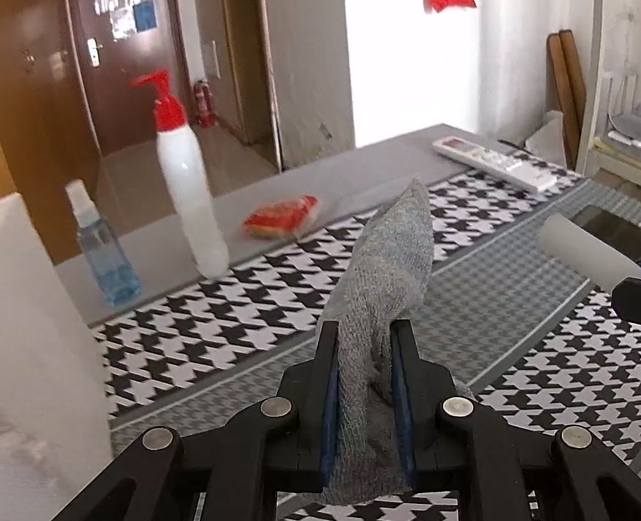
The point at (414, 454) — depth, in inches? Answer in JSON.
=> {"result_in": 2.8}
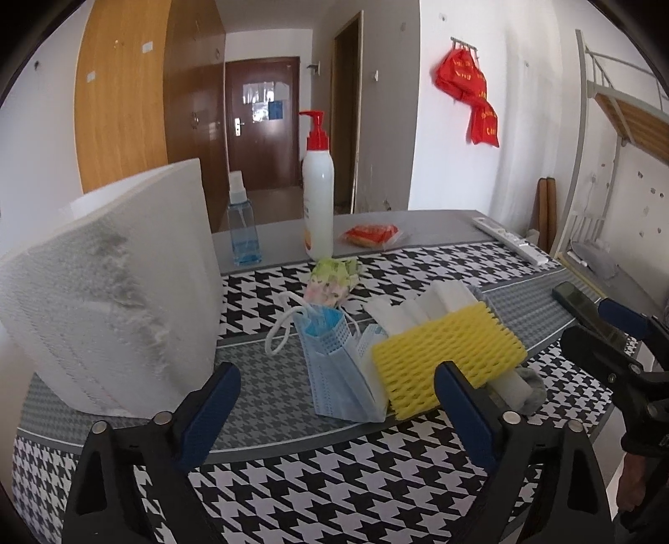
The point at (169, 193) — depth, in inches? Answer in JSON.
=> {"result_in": 5.3}
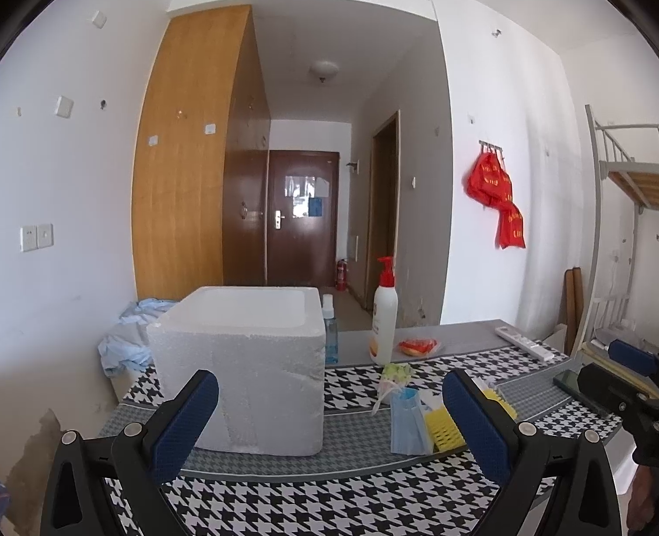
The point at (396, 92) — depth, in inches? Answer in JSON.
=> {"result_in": 80.9}
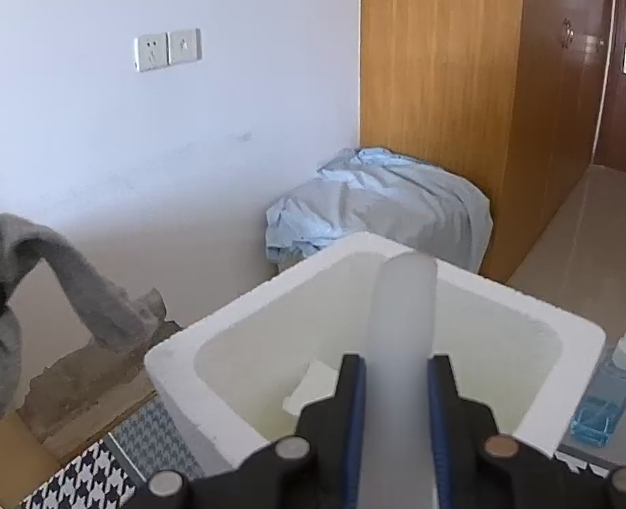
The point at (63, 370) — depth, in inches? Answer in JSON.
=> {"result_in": 37.9}
